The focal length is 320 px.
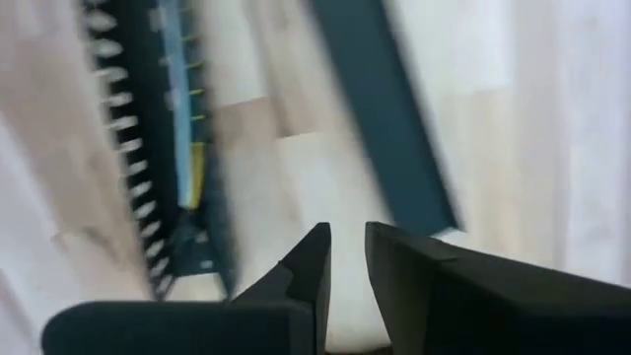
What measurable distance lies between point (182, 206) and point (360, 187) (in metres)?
0.130

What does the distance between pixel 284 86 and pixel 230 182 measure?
8.0 centimetres

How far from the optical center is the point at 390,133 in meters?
0.237

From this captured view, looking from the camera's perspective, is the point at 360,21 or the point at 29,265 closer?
the point at 360,21

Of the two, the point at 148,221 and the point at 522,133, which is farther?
the point at 522,133

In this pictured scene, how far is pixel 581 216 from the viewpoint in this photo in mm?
276

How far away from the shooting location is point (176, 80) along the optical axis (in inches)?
7.42

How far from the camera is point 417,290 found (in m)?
0.071

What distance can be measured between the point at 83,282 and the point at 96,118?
0.418 ft

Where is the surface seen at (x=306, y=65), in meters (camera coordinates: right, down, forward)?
(-0.008, -0.078, 0.218)

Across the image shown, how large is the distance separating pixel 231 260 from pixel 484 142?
0.218 m

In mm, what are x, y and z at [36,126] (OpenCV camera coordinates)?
(-186, -35, 210)

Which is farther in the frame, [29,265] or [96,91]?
[29,265]

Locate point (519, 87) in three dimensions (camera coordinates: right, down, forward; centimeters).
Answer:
(15.2, -7.0, 23.9)

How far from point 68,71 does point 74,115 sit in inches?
1.11

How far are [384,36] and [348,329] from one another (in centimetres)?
23.9

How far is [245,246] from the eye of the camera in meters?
0.249

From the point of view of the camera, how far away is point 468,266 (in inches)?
2.37

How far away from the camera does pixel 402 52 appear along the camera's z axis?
0.223 m

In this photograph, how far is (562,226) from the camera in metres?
0.277

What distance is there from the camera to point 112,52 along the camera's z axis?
0.613 feet
